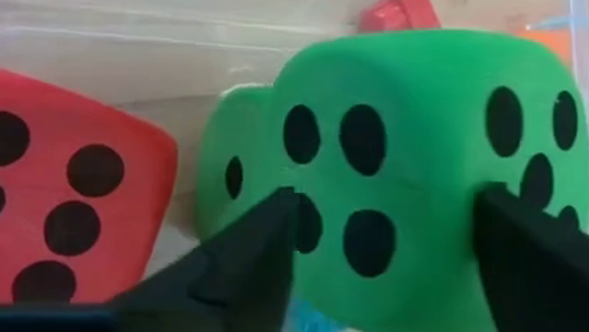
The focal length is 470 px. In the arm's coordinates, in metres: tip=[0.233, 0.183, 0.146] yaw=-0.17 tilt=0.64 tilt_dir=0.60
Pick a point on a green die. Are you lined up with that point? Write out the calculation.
Green die: pixel (414, 197)
Spot straight below the gripper: (381, 203)
Error right in the image ≈ 0.001 m
Error up in the image ≈ 0.002 m
Image right, in the arm's axes = (cos(yaw), sin(yaw)) = (cos(-0.17), sin(-0.17)) = (0.986, -0.169)
Image up, in the arm's axes = (-sin(yaw), cos(yaw)) = (0.169, 0.986)
Move = error right × image right + error up × image up = 0.001 × (0.986, -0.169) + 0.002 × (0.169, 0.986) = (0.001, 0.002) m
New position = tip + move = (0.233, 0.183) + (0.001, 0.002) = (0.234, 0.185) m
Length of the move = √(0.001² + 0.002²) = 0.002 m
Lined up (within 0.02 m)? 0.002 < 0.02, so yes
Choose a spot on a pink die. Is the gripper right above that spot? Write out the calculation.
Pink die: pixel (9, 197)
Spot straight below the gripper: (381, 203)
Error right in the image ≈ -0.083 m
Error up in the image ≈ -0.001 m
Image right, in the arm's axes = (cos(yaw), sin(yaw)) = (cos(-0.17), sin(-0.17)) = (0.986, -0.169)
Image up, in the arm's axes = (-sin(yaw), cos(yaw)) = (0.169, 0.986)
Move = error right × image right + error up × image up = -0.083 × (0.986, -0.169) + (-0.001) × (0.169, 0.986) = (-0.082, 0.013) m
New position = tip + move = (0.233, 0.183) + (-0.082, 0.013) = (0.151, 0.196) m
Length of the move = √((-0.082)² + 0.013²) = 0.083 m
Lined up (within 0.02 m)? 0.083 ≥ 0.02, so no
